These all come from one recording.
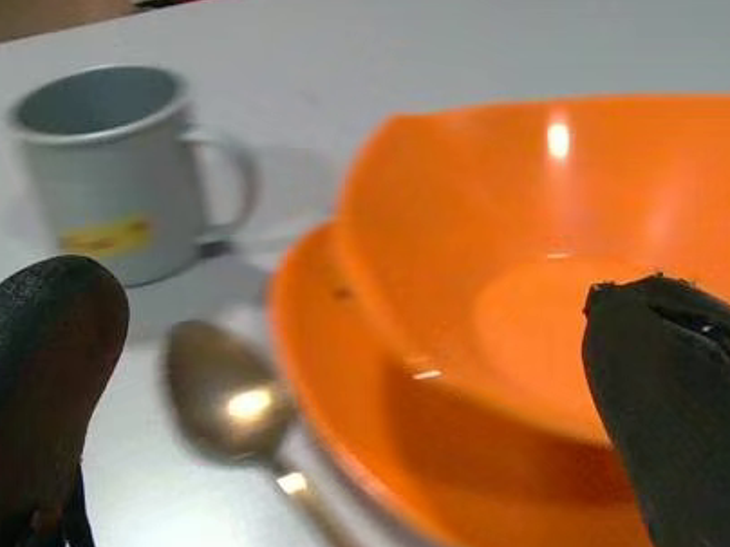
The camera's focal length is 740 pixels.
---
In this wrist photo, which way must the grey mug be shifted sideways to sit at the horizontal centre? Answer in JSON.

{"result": "right"}

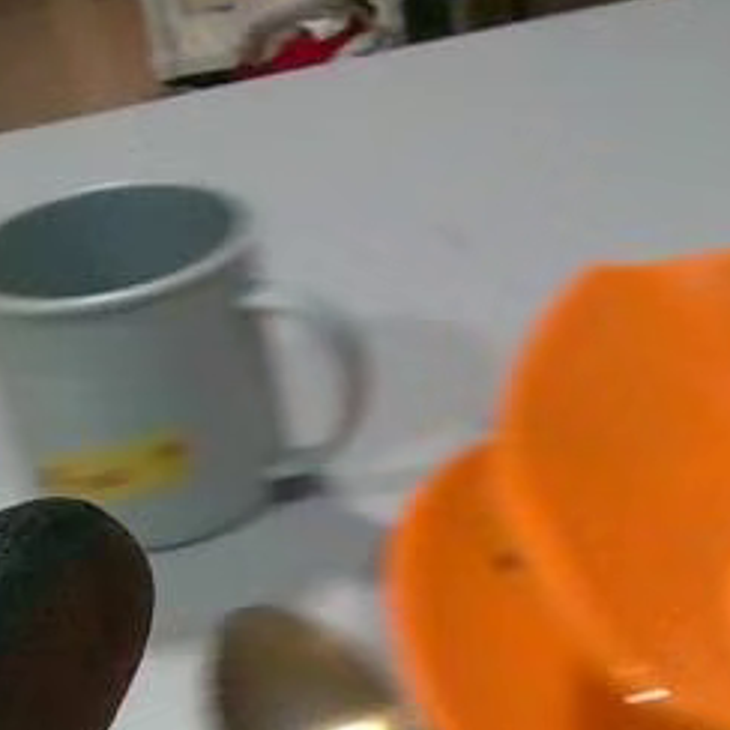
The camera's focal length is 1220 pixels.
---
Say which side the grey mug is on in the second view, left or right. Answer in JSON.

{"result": "left"}

